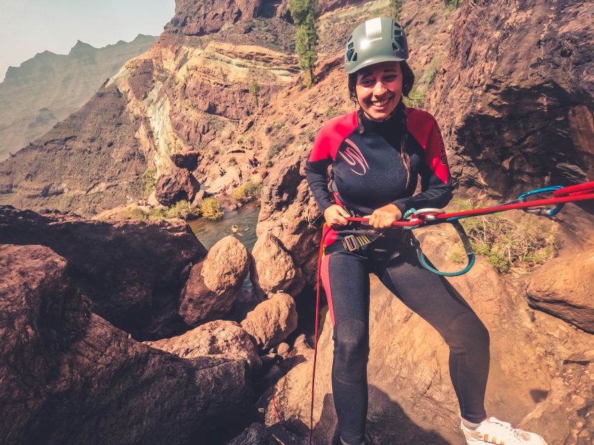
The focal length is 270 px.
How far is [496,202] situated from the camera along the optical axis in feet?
18.9

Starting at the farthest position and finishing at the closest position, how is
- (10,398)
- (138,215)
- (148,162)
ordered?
(148,162) > (138,215) > (10,398)

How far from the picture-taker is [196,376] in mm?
4102

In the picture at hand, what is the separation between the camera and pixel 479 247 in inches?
183

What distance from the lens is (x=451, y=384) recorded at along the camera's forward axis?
3.69 metres

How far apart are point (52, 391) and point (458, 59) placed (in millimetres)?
10235

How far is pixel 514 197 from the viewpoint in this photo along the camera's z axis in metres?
5.18

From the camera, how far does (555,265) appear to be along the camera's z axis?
3658 millimetres

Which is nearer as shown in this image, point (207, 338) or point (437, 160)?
point (437, 160)

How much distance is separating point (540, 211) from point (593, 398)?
1965 millimetres

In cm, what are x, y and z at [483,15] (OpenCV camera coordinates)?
(402, -446, 580)

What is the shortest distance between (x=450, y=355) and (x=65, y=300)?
4.52 meters

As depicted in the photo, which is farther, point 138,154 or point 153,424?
point 138,154

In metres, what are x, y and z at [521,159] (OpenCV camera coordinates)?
(3.89, -1.09, 4.68)

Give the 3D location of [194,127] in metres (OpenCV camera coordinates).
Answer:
(-22.94, -21.30, 60.34)

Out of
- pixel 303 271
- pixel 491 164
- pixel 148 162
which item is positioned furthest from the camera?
pixel 148 162

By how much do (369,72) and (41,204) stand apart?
8966 cm

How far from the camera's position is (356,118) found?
10.4ft

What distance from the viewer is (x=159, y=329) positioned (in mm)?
7738

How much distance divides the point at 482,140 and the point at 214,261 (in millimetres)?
7309

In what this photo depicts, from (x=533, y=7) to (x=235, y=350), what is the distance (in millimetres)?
7837

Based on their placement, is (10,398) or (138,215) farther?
(138,215)

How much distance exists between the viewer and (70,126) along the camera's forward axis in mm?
79438
